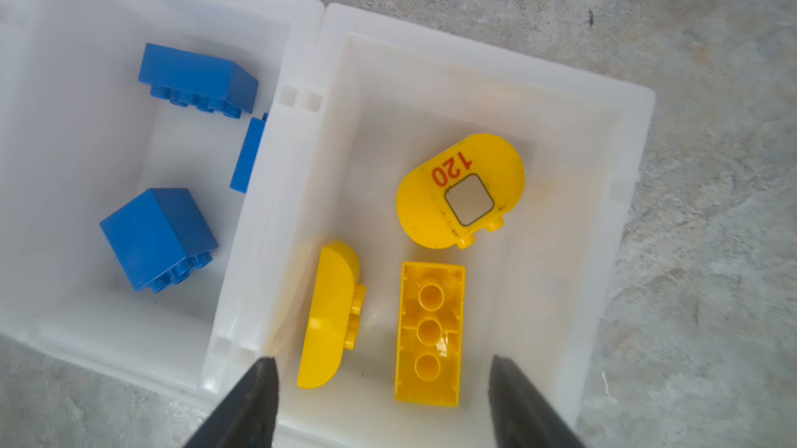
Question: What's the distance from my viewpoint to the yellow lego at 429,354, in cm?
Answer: 17.8 centimetres

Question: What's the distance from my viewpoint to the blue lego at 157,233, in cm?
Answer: 17.9 centimetres

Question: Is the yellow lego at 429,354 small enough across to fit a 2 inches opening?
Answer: yes

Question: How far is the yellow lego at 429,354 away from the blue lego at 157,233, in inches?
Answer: 5.8 inches

